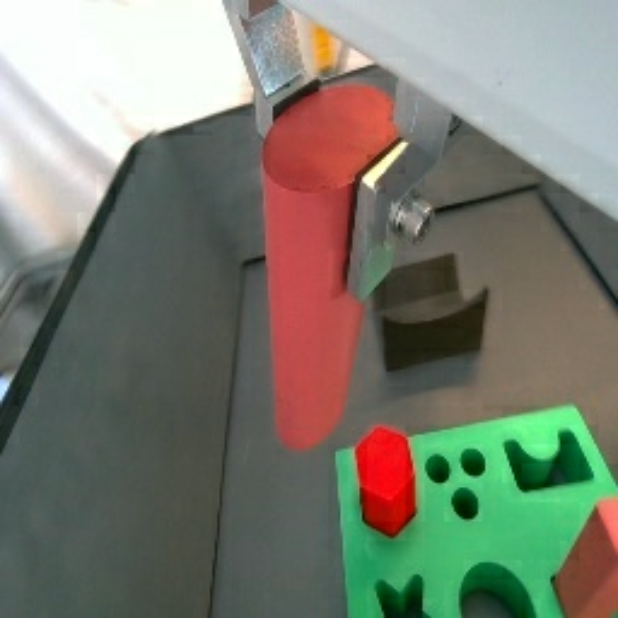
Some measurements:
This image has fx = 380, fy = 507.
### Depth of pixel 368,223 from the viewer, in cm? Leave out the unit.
12.6

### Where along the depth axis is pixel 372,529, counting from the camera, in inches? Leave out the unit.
13.0

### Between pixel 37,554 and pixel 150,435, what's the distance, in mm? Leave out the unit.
126

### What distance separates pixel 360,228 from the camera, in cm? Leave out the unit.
13.0

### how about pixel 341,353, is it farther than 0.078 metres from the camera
yes

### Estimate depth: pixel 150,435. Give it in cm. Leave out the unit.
40.9

